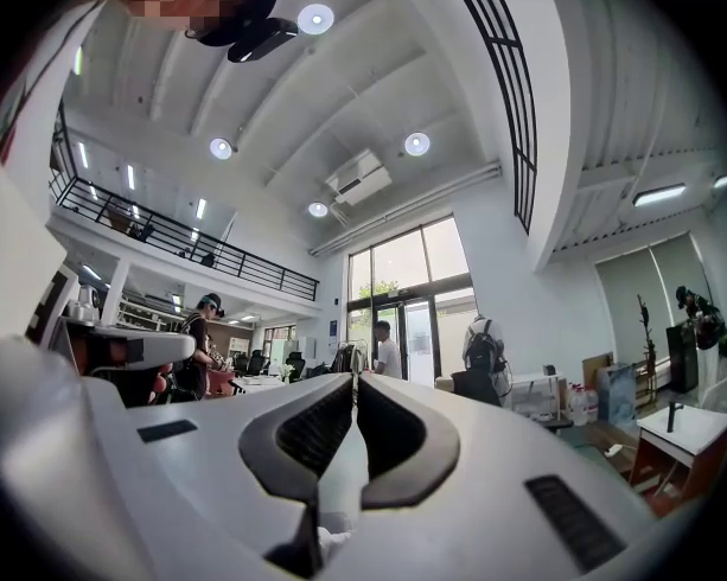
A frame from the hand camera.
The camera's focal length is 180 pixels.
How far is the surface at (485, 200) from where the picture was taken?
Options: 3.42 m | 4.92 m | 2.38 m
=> 3.42 m
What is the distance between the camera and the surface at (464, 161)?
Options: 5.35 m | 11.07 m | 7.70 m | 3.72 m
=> 3.72 m
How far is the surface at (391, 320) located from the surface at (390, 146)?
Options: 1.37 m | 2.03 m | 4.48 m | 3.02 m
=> 4.48 m
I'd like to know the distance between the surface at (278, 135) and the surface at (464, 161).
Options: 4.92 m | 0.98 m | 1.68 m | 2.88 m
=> 4.92 m
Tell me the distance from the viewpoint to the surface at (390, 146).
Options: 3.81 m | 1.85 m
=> 3.81 m
